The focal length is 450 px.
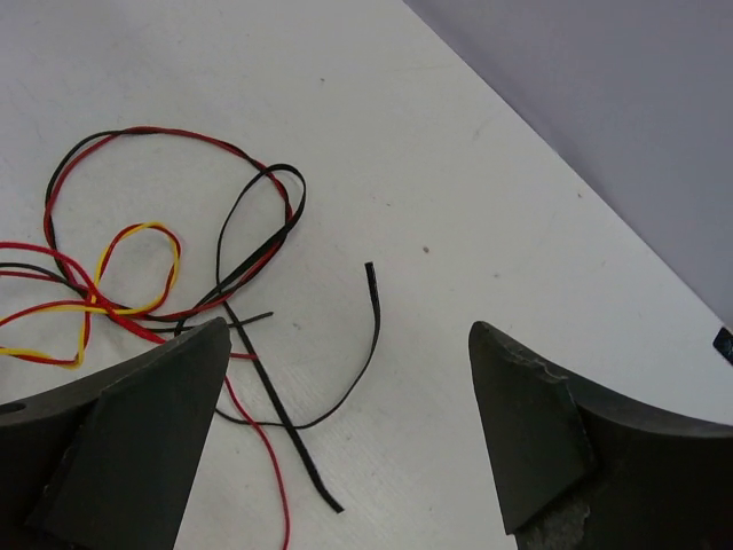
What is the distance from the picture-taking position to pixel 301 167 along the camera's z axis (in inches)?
16.43

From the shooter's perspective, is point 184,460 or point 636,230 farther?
point 636,230

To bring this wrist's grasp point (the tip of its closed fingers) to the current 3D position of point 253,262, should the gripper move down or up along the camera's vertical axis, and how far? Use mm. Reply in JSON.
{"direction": "up", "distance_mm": 32}

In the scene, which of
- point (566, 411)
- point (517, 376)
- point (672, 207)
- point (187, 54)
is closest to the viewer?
point (566, 411)

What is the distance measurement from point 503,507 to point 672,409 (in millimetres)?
412

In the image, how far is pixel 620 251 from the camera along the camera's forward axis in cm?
48.3

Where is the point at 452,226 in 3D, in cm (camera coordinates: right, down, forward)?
(8.4, -5.4, 43.7)

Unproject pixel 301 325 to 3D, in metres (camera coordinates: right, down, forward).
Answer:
(-0.053, 0.036, 0.366)

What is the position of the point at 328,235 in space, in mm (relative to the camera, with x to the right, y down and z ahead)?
(-35, -41, 400)

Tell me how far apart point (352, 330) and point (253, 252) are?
0.103m

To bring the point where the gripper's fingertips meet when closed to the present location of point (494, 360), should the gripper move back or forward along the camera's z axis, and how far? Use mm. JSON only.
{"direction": "back", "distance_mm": 26}

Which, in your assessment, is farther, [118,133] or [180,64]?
[180,64]

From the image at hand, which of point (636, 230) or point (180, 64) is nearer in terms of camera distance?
point (180, 64)

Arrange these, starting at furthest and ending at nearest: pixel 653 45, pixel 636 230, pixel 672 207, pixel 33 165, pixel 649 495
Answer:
pixel 636 230, pixel 672 207, pixel 653 45, pixel 33 165, pixel 649 495

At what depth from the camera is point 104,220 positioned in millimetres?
355

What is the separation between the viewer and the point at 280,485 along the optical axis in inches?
12.58

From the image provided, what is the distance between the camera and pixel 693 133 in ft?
1.336

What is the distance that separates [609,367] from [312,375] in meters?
0.286

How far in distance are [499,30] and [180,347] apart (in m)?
0.507

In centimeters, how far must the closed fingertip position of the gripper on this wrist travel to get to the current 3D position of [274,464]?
21.8

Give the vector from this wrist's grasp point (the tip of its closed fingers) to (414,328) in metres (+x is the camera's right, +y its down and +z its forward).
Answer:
(0.047, 0.024, 0.241)

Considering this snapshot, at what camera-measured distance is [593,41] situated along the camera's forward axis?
1.384ft

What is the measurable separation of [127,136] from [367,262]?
0.769 ft

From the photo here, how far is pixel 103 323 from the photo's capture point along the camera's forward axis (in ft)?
1.078

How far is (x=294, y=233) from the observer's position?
1.288ft

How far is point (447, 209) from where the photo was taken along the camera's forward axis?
1.453ft

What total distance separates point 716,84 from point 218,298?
1.472 ft
